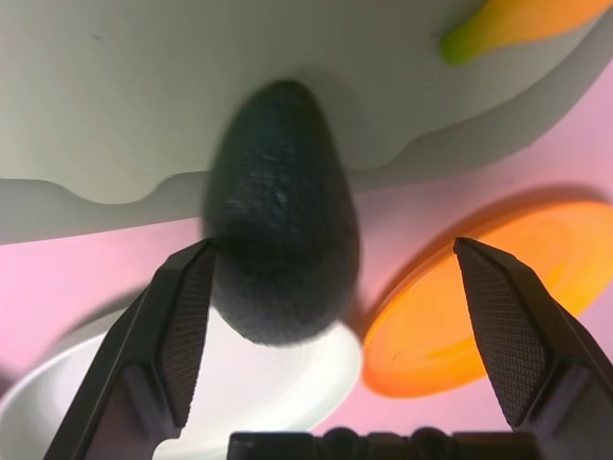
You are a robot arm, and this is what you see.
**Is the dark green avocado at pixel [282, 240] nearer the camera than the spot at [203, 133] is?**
Yes.

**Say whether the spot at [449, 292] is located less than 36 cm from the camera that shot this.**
Yes.

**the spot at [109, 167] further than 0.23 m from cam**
No.

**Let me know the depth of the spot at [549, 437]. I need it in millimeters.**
86 mm.

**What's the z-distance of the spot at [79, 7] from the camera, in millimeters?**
114 mm.

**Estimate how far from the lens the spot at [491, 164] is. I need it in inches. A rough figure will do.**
8 in.

